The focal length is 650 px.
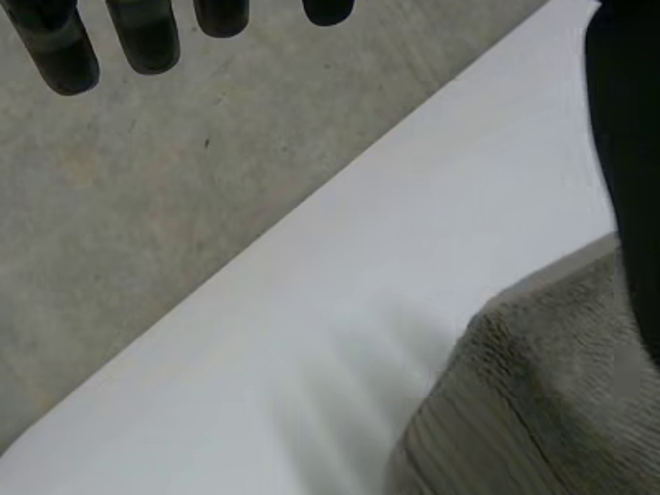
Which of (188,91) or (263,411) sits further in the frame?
(188,91)

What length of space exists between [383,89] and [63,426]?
0.419 meters

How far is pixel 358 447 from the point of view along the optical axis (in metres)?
0.279

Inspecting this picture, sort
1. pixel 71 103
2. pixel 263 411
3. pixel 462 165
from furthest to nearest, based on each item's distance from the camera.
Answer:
pixel 71 103, pixel 462 165, pixel 263 411

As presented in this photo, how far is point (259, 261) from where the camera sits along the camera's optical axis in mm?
570

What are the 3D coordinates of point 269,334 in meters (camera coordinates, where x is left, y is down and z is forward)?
(0.041, 0.059, 0.442)

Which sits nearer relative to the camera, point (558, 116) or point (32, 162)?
point (558, 116)

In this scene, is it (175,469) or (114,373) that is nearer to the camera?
(175,469)

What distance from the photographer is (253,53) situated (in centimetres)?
58.5

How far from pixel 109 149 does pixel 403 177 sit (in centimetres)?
25.7

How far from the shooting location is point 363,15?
60.6cm

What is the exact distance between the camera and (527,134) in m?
0.431

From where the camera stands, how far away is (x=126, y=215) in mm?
587

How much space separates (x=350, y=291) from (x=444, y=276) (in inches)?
3.21

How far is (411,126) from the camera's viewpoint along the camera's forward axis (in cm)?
60.7

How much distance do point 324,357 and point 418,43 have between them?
377 millimetres

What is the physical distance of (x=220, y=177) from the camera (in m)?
0.603

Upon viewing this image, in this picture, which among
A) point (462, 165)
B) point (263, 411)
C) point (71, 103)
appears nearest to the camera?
point (263, 411)

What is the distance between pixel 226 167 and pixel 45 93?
16.1 cm

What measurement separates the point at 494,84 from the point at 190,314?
0.330 meters

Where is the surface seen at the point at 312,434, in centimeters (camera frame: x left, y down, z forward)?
(0.8, 9.1, 31.1)

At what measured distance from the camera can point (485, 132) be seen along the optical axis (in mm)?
480

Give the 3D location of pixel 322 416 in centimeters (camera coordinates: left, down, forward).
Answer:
(0.4, 8.4, 31.8)
